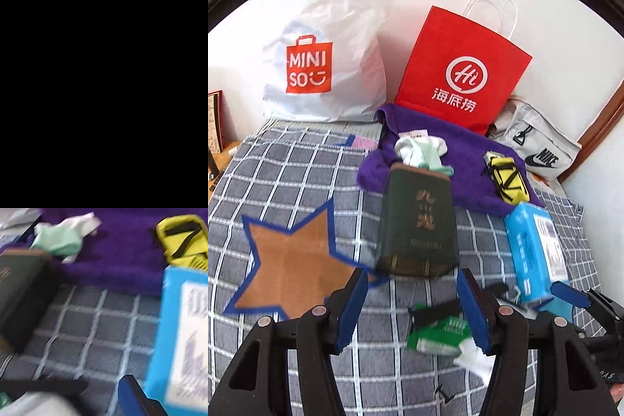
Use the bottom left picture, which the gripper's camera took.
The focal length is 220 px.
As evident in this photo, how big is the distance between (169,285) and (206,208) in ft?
0.795

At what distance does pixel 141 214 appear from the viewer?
1.246 feet

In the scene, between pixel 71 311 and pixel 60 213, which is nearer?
pixel 71 311

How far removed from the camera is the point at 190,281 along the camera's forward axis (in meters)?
0.201

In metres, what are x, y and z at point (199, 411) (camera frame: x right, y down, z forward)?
(0.069, 0.066, 0.132)

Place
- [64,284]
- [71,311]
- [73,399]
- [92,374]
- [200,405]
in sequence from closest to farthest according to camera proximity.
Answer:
1. [200,405]
2. [73,399]
3. [92,374]
4. [71,311]
5. [64,284]

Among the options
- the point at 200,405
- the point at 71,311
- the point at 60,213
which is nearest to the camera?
the point at 200,405

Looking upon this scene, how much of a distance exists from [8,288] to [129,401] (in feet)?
0.582

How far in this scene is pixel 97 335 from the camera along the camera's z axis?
0.244 metres

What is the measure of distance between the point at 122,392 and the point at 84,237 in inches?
11.95

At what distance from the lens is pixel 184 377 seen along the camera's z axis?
148 millimetres

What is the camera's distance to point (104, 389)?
205mm

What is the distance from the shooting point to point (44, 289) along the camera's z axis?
0.845 ft

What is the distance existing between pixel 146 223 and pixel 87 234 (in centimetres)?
11.3

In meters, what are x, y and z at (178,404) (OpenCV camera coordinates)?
(0.054, 0.062, 0.137)

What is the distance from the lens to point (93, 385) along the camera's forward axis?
0.209m

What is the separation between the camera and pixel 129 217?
15.12 inches

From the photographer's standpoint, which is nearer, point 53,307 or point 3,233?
point 53,307

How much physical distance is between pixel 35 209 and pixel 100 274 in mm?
254

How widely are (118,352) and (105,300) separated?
73 mm

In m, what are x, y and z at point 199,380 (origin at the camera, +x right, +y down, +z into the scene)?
(0.071, 0.047, 0.145)

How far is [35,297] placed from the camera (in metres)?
0.244
